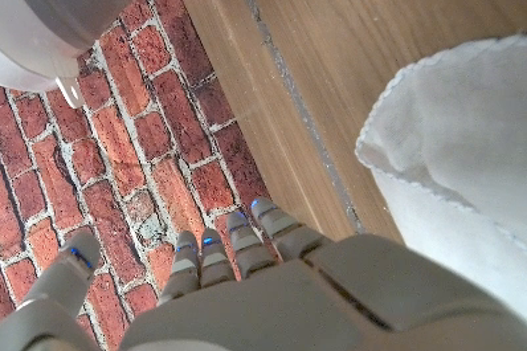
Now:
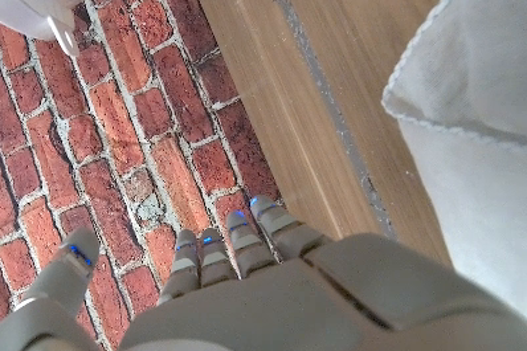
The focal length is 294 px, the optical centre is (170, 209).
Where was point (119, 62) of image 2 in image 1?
[120, 88]
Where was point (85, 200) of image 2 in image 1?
[89, 221]
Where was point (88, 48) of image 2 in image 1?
[90, 75]
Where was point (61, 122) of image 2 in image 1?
[65, 146]
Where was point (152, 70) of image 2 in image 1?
[152, 95]
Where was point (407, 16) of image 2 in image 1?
[373, 79]
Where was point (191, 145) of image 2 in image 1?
[190, 166]
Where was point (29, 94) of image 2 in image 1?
[34, 120]
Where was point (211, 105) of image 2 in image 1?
[208, 127]
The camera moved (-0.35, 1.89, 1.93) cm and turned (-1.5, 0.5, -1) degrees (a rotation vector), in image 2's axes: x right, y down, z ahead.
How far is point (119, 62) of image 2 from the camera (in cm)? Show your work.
In image 1: (120, 88)
Lens distortion: small, but non-square pixels can throw off triangulation
Estimated depth ≈ 57.5 cm
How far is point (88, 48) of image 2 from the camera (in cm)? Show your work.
In image 1: (90, 75)
Lens distortion: small, but non-square pixels can throw off triangulation
Estimated depth ≈ 58.8 cm
